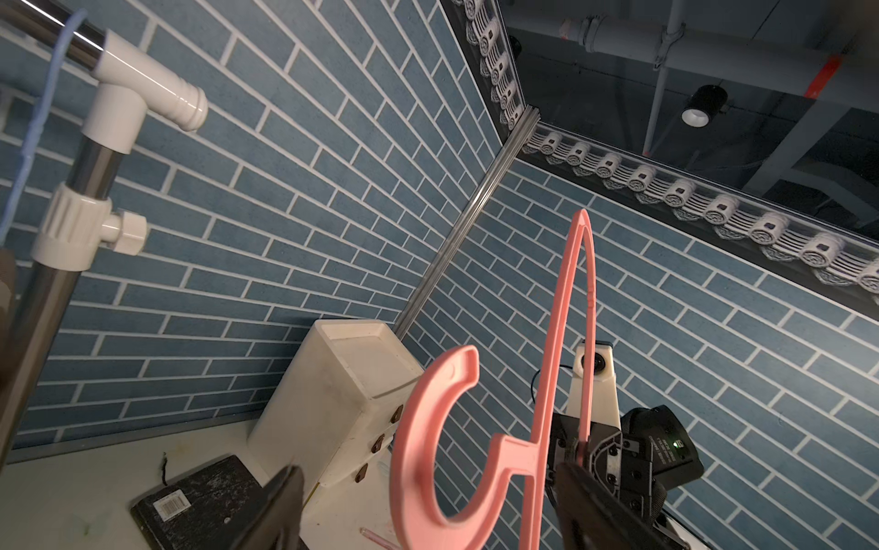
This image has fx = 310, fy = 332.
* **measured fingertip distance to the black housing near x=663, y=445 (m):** 0.335
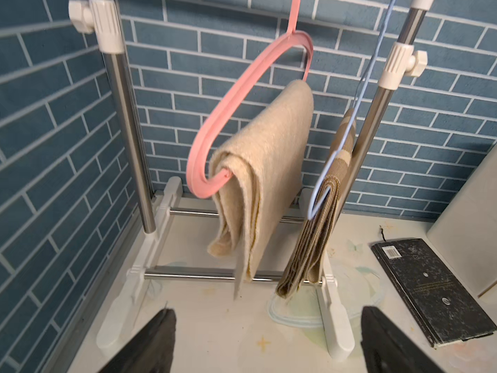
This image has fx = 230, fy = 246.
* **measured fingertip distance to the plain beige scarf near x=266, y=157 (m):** 0.179
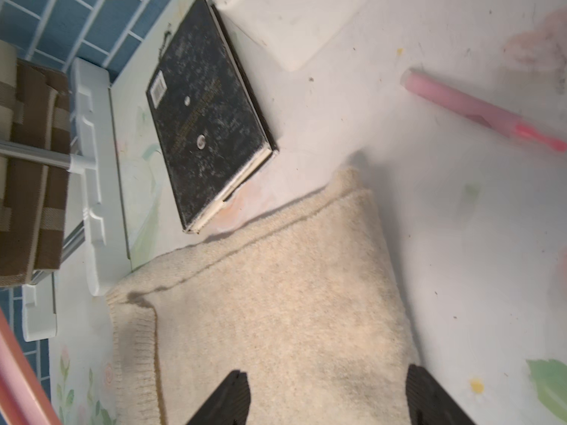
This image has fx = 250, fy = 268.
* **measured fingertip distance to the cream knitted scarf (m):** 0.126
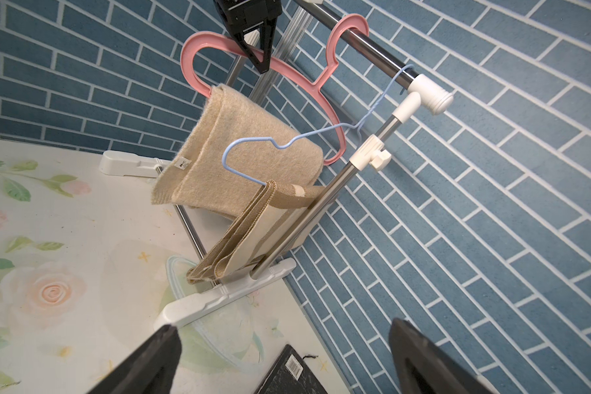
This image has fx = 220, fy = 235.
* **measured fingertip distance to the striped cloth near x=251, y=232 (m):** 0.241
